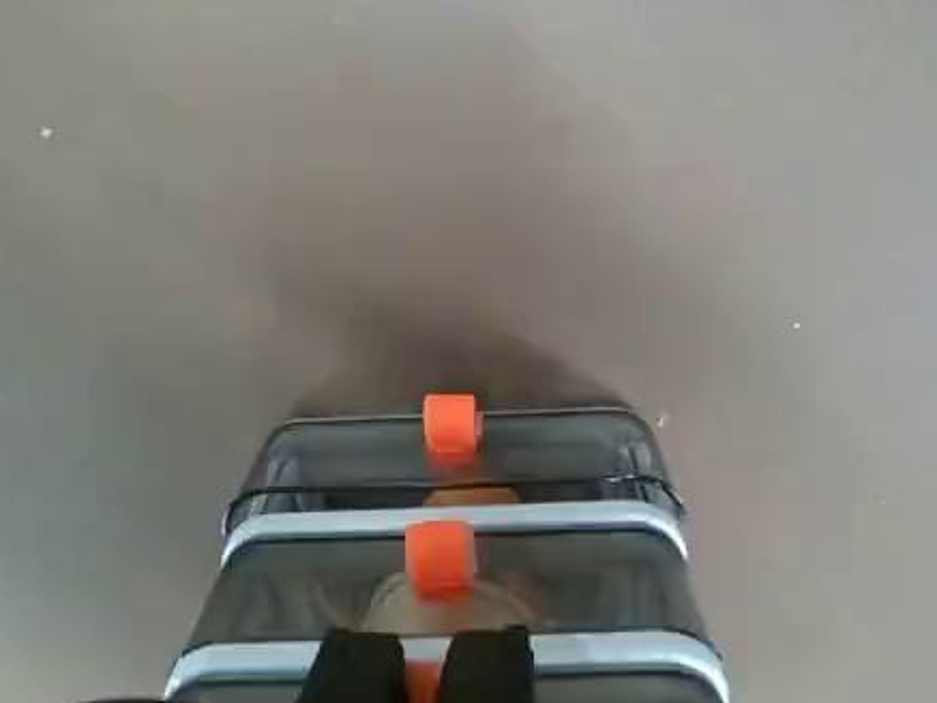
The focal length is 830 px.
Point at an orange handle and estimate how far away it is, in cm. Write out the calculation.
Pixel: (436, 558)
Edge pixels: (440, 521), (440, 601)
Apparent size = 601 - 521 = 80 px
Real size: about 2.0 cm
Distance from the camera = focal length * real size / apparent size = 830 * 2.0 / 80 = 20.8 cm
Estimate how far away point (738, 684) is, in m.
0.333
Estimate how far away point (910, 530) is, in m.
0.293
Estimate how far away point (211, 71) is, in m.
0.222
